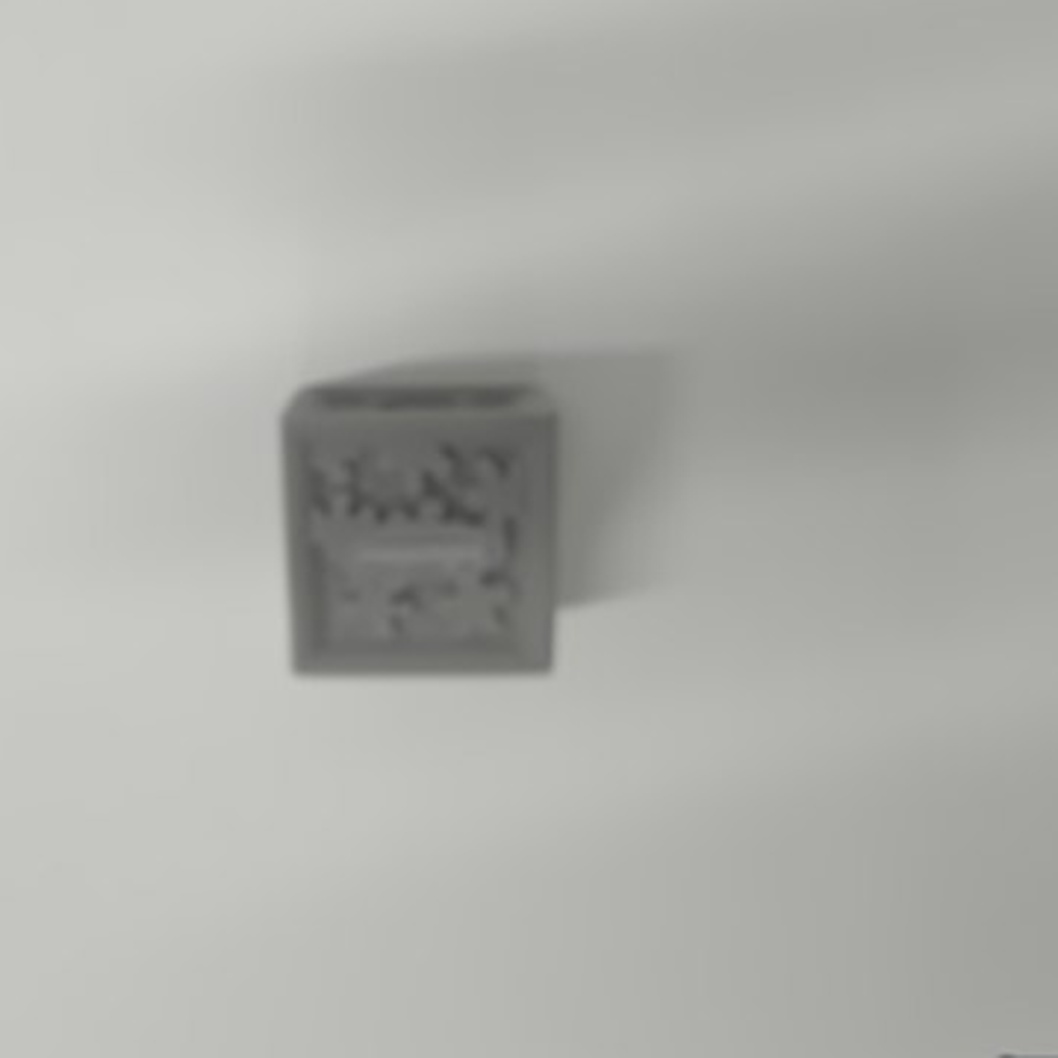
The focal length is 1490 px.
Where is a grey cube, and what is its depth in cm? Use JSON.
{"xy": [422, 484], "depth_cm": 29.7}
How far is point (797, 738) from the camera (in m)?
0.37
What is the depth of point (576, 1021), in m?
0.39
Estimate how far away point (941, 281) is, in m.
0.33
